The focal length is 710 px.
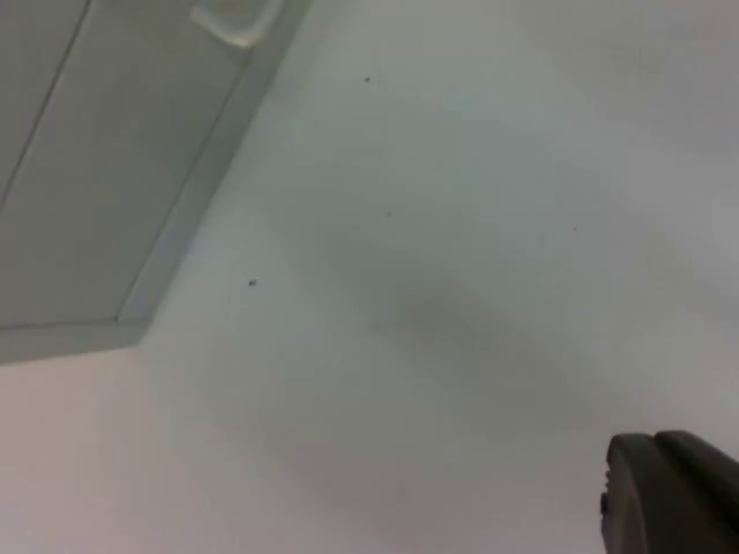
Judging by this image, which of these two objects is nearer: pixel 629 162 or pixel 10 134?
pixel 10 134

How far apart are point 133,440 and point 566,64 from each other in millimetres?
242

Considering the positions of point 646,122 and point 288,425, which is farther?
point 288,425

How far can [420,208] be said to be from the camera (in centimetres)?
27.0

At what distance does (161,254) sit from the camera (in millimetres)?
299

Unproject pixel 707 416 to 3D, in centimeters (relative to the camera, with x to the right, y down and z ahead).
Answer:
(10.8, 4.1, 23.3)

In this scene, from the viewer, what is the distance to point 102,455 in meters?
0.331

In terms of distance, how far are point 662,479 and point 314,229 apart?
206mm

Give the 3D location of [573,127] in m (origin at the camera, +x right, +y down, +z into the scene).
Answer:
(0.070, -0.057, 0.249)

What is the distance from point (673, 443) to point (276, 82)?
23.0 cm

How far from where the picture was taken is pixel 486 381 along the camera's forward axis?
0.260 meters

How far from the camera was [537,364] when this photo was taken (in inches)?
9.96

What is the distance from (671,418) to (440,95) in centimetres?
14.1

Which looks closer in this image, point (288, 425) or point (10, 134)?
point (10, 134)

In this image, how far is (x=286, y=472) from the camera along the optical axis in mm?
292

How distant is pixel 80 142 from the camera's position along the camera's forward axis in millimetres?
229

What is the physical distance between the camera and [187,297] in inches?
12.30

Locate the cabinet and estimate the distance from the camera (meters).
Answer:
(105, 186), 0.250 meters
